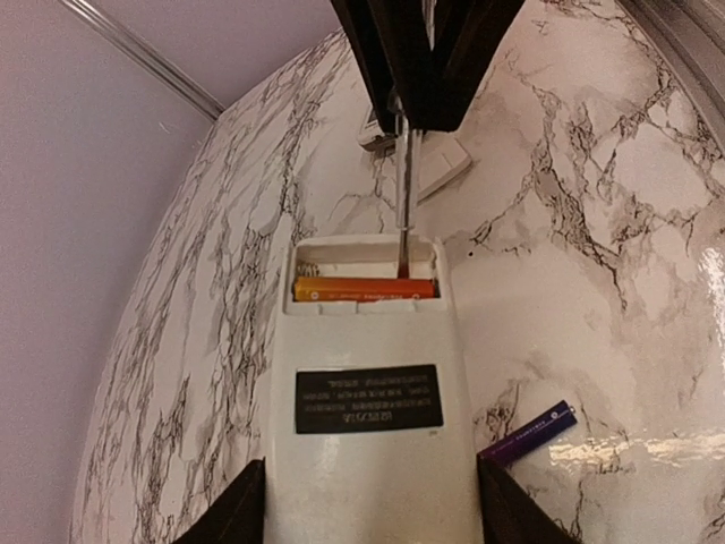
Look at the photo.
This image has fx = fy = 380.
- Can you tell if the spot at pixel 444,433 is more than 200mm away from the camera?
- No
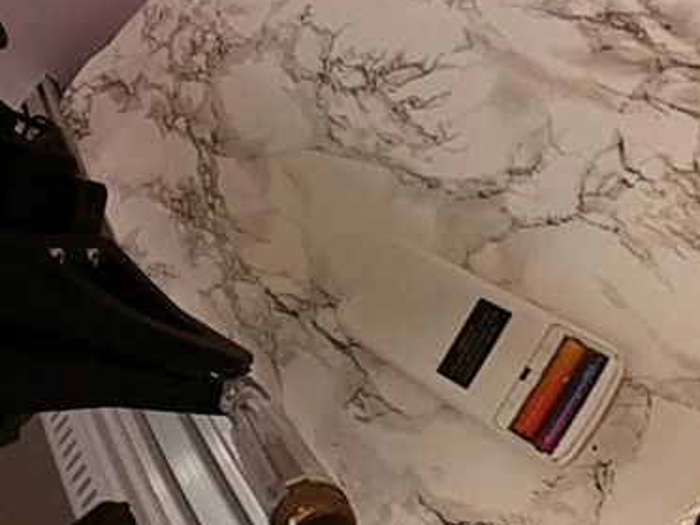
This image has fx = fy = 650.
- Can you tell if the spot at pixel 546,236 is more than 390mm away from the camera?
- No
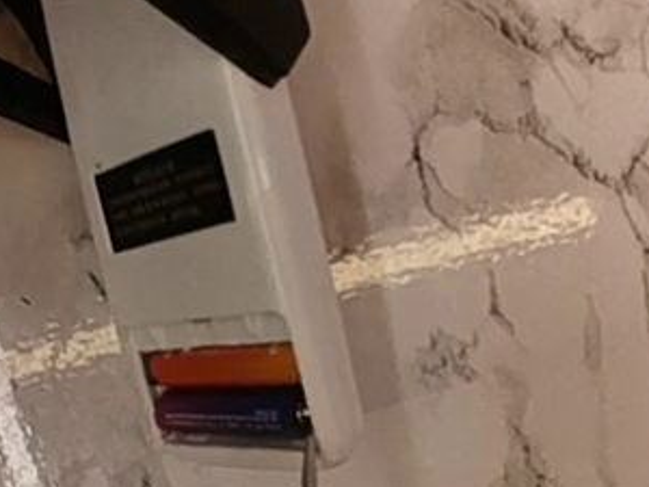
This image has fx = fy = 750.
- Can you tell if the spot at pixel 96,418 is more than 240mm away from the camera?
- No
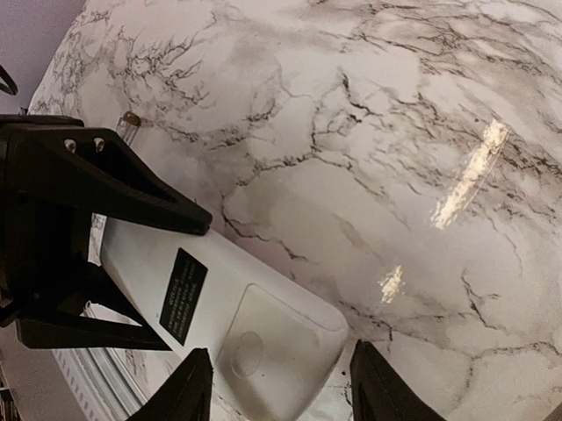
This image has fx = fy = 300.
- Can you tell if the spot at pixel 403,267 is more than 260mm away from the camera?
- No
